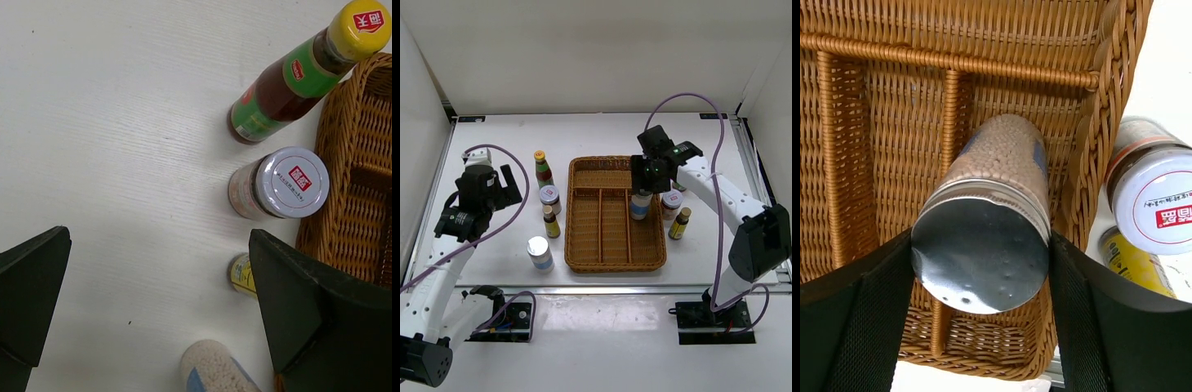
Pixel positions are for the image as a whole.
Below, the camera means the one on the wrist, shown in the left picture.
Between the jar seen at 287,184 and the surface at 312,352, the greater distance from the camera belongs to the jar seen at 287,184.
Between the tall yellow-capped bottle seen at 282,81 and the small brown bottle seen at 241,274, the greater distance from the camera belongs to the small brown bottle.
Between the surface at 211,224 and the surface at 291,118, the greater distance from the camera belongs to the surface at 211,224.
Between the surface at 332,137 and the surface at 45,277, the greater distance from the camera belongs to the surface at 332,137.
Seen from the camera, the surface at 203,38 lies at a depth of 14.7 inches.
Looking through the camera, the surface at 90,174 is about 13.2 inches away.
